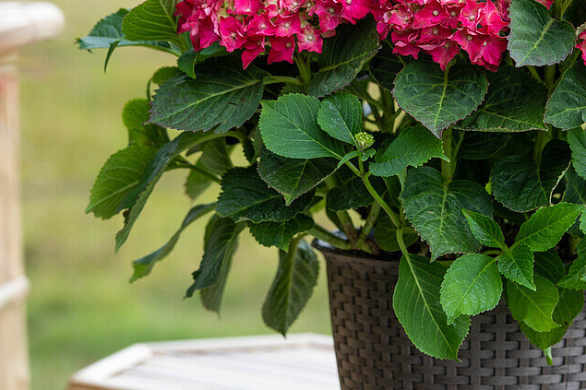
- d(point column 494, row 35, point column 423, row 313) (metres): 0.24
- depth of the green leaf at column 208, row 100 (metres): 1.30
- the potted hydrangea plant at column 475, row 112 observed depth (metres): 1.27
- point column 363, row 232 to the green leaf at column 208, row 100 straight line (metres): 0.19
